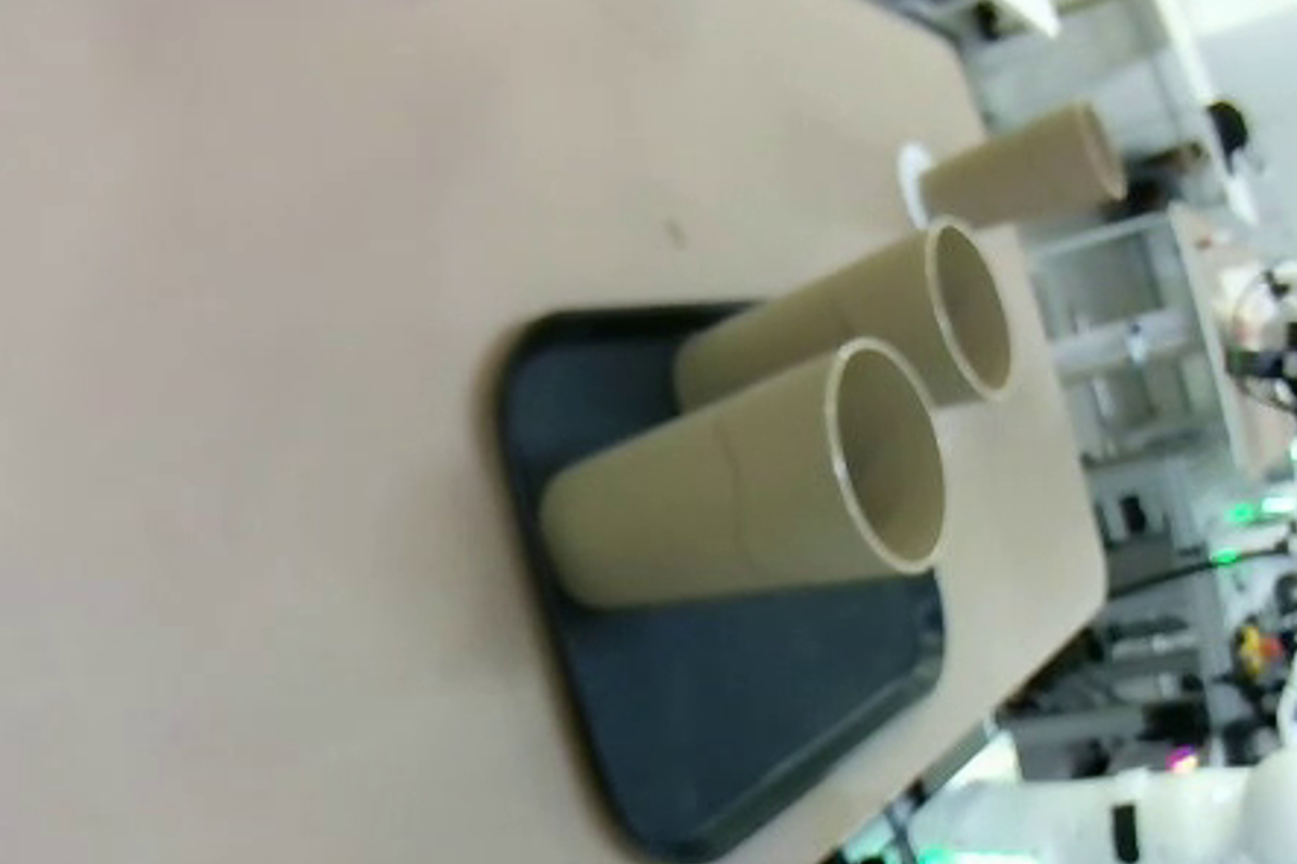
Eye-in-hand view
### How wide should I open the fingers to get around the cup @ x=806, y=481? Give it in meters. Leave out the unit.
0.072

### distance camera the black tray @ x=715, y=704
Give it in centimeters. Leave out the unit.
52.0

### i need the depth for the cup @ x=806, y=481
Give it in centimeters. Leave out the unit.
35.3

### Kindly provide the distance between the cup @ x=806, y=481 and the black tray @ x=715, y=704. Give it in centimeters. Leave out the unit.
19.5

